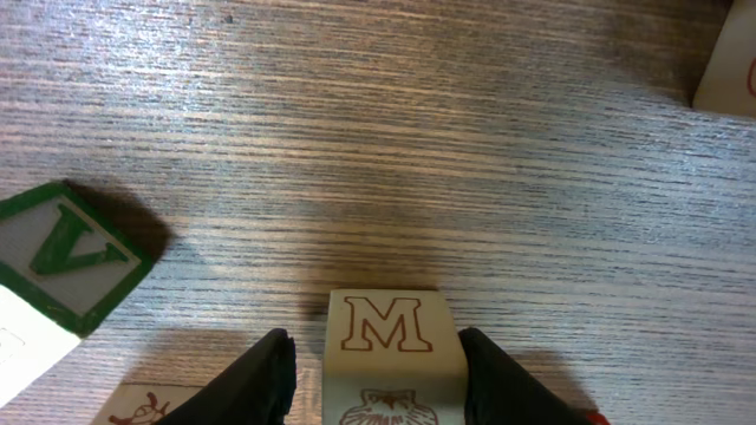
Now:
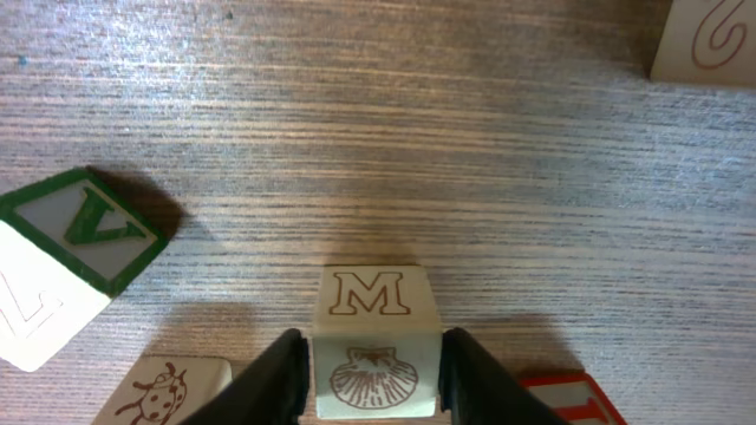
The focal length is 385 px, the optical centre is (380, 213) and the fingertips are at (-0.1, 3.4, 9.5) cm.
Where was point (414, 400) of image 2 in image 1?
out of view
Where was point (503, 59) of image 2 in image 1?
[533, 79]
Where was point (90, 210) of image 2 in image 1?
[64, 232]
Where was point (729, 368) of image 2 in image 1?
[751, 413]
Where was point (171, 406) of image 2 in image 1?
out of view
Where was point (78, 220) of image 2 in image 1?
[48, 244]
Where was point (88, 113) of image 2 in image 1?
[66, 122]
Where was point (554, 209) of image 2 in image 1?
[577, 242]
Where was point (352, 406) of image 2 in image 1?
out of view
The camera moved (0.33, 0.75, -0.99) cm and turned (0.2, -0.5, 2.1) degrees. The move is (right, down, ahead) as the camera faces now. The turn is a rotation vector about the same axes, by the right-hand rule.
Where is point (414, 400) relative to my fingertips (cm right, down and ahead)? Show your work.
Same point in image 1: out of view, so can't triangulate
Estimated depth ≈ 9.6 cm
Right of the camera = (x - centre x) * depth / focal length = (414 - 380) * 9.6 / 385 = 0.8 cm
Down from the camera = (y - centre y) * depth / focal length = (400 - 213) * 9.6 / 385 = 4.7 cm
Offset = (right, down, depth) - fingertips = (0.8, 4.7, 9.6) - (-0.1, 3.4, 9.5) = (0.9, 1.3, 0.1) cm
Would closing now pinch that exact spot? maybe
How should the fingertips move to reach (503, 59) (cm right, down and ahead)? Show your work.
Same point in image 1: (533, 79)
Lens distortion: small
With the camera's turn undone = (533, 79) rotated by (-0.2, 0.5, -2.1) degrees = (532, 74)
Shift in x = 532 - 503 = 29 px
Pixels from centre = 532 - 380 = 152 px
Depth = (focal length * move right - pixels from centre * move ahead) / shift = (385 * 0.33 - 152 * (-0.99)) / 29 = (127.05 - (-150.48)) / 29 = 277.53 / 29 = 9.6 cm
Right of the camera = (x - centre x) * depth / focal length = (503 - 380) * 9.6 / 385 = 3.1 cm
Down from the camera = (y - centre y) * depth / focal length = (59 - 213) * 9.6 / 385 = -3.8 cm
Offset = (right, down, depth) - fingertips = (3.1, -3.8, 9.6) - (-0.1, 3.4, 9.5) = (3.2, -7.2, 0.1) cm
Would closing now pinch that exact spot? no
